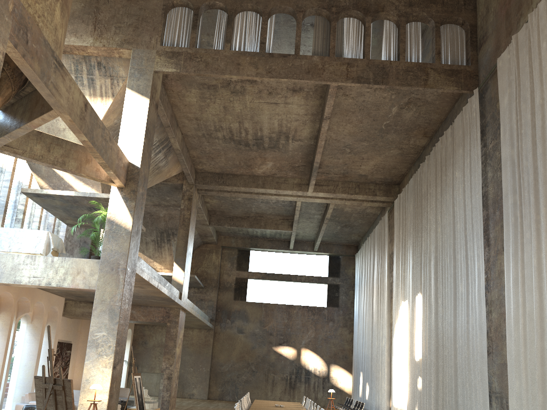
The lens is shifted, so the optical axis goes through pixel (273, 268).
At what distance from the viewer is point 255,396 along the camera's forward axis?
1028 inches

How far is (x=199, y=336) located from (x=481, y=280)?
1873 centimetres

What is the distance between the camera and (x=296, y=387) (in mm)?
26220

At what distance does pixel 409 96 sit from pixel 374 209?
8.99 metres

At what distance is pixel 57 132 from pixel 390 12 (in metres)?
9.38

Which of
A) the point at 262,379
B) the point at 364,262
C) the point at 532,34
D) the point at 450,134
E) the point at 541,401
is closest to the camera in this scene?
the point at 541,401

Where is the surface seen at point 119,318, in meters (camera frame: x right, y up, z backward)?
(-3.35, -1.09, -10.25)

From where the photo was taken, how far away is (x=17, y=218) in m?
14.3

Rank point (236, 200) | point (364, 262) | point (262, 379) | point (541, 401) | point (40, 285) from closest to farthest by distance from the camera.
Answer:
point (541, 401) → point (40, 285) → point (236, 200) → point (364, 262) → point (262, 379)

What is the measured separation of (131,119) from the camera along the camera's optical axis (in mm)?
11255

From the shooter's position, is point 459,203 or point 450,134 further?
point 450,134

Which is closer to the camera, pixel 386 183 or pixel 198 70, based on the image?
pixel 198 70

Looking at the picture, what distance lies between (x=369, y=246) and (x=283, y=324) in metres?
7.05

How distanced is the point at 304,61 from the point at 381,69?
6.30ft

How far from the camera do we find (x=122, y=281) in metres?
10.4

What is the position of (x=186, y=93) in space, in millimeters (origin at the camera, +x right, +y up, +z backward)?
(-2485, 5006, -13439)

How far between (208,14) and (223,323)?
1610 centimetres

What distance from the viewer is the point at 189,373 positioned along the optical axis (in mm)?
26023

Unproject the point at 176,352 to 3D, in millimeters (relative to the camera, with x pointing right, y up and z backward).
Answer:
(-3596, -3104, -17411)

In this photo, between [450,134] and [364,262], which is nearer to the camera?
[450,134]

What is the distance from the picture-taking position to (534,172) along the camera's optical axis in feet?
27.3

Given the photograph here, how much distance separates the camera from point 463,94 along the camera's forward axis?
1248 cm

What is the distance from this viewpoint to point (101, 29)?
11.8 metres
